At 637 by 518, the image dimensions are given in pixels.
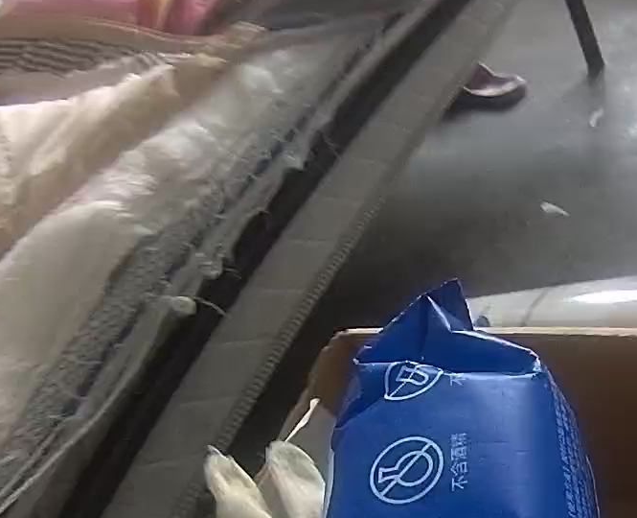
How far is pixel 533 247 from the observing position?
3.538ft

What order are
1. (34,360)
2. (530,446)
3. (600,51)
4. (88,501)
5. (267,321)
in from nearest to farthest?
(530,446) → (34,360) → (88,501) → (267,321) → (600,51)

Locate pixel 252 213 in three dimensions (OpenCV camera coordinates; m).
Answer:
(-0.058, -0.041, 0.629)

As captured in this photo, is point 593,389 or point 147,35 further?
point 147,35

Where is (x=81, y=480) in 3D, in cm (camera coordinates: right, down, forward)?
(-21.3, 18.0, 58.3)

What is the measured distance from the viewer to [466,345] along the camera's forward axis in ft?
0.455

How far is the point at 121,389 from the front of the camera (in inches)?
20.77

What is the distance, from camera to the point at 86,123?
634mm

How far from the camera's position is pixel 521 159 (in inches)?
49.98

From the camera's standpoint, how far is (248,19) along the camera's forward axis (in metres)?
0.695

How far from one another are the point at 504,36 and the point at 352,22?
1.113 m

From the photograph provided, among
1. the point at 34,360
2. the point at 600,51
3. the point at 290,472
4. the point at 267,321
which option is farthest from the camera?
the point at 600,51

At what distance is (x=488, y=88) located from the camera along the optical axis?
1.476 meters

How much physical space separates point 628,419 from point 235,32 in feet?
1.823

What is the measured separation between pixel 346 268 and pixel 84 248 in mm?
787

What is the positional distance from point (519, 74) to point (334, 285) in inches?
26.25

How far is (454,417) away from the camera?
0.121 metres

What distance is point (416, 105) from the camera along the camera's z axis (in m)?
0.955

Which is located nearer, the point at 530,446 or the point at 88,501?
the point at 530,446

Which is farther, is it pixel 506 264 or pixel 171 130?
pixel 506 264

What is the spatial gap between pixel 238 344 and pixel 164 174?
0.220 m

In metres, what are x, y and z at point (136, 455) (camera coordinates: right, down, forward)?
(-0.171, 0.170, 0.625)

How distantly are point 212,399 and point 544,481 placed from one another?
0.619 meters
